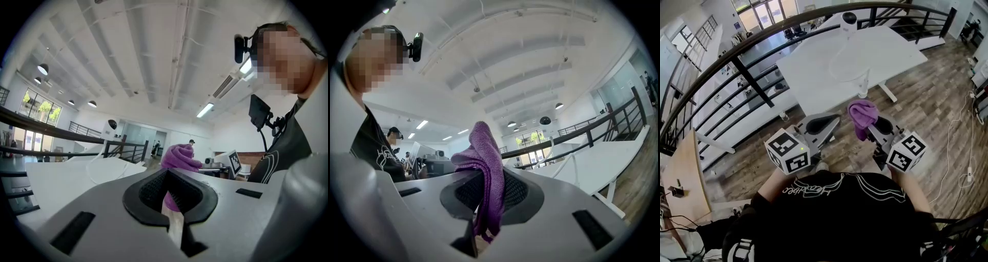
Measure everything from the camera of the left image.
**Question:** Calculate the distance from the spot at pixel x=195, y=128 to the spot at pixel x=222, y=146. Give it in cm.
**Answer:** 187.2 centimeters.

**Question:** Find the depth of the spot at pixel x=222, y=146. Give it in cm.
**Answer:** 343.2 centimeters.

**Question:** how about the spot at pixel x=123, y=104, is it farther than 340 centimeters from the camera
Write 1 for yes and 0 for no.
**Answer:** 1

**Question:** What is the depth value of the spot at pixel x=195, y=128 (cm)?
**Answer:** 465.5 centimeters.

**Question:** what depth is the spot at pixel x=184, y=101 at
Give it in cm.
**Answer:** 398.0 centimeters.

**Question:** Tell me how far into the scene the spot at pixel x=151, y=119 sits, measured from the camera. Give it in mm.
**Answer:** 4833 millimeters.

